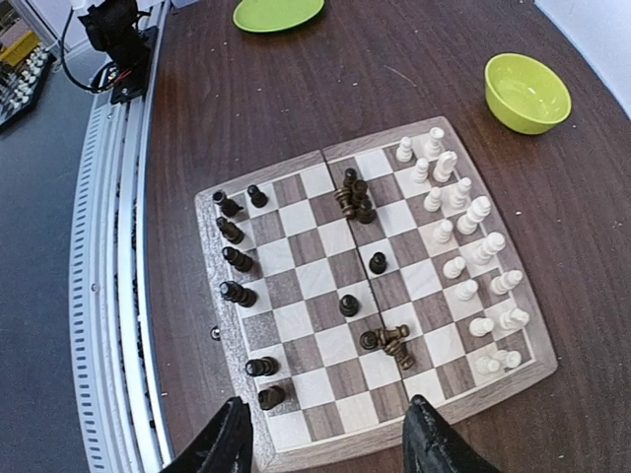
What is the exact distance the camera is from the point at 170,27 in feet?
1.68

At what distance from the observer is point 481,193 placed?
11.91 inches

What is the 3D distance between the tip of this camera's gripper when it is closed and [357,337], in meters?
0.18

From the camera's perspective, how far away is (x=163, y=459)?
0.27 meters

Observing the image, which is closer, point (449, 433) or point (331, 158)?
point (449, 433)

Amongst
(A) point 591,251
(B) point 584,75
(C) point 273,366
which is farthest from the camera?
(B) point 584,75

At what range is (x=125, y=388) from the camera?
303mm

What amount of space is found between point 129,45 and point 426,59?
0.46 m

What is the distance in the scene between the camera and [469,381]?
0.25m

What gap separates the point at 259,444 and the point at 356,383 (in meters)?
0.10

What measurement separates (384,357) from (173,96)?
443mm

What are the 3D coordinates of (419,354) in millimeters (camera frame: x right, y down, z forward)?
(83, 101, 261)

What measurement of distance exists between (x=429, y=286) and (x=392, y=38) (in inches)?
14.14

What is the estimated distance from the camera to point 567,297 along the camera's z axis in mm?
279

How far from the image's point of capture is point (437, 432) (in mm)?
69

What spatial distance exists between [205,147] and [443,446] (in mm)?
401

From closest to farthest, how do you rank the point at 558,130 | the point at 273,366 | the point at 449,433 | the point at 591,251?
the point at 449,433 → the point at 273,366 → the point at 591,251 → the point at 558,130

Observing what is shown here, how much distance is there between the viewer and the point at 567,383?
0.25m

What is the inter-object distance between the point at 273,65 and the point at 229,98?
0.260 feet

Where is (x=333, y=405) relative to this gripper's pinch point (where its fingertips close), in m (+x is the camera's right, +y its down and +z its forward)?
(0.009, 0.089, 0.163)

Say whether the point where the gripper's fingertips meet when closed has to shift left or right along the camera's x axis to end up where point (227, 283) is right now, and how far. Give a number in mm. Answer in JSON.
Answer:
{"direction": "left", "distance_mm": 73}

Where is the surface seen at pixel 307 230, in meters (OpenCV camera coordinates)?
(-0.012, -0.004, 0.310)

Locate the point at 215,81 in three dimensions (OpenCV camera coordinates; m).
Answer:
(-0.151, -0.219, 0.432)

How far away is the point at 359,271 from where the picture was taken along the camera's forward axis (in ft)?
0.95

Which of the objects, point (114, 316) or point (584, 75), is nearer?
point (114, 316)

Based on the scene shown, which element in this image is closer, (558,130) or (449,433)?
(449,433)

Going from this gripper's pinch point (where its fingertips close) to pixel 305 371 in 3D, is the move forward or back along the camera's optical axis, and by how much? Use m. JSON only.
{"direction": "forward", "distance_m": 0.176}
